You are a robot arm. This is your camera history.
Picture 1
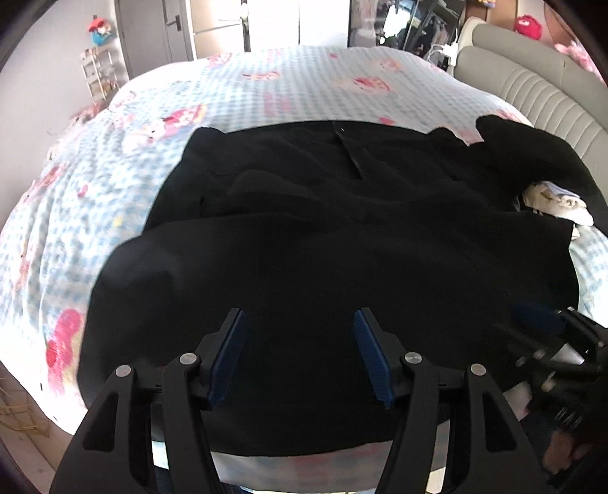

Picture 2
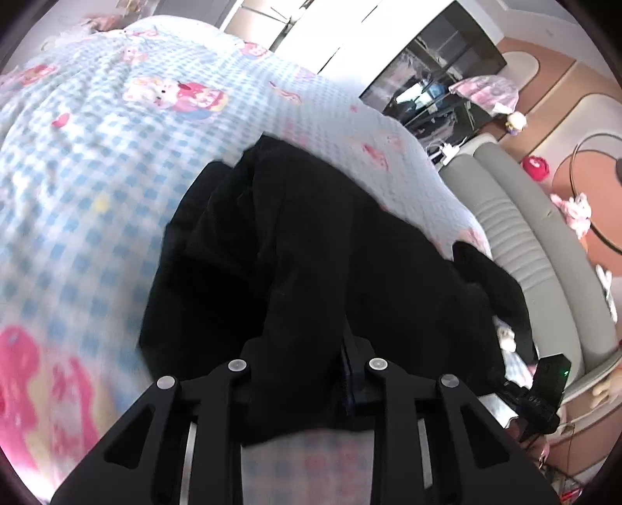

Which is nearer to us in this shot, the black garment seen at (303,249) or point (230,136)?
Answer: The black garment seen at (303,249).
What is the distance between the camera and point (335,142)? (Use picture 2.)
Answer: ~23.8 in.
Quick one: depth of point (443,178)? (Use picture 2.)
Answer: ~52.3 in.
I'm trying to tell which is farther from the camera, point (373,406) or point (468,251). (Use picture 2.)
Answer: Point (468,251).
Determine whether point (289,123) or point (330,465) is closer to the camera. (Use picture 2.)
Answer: Point (330,465).
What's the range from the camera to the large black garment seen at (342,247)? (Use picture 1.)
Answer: ~7.8 in.
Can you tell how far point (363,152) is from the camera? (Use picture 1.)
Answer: ~12.0 in.
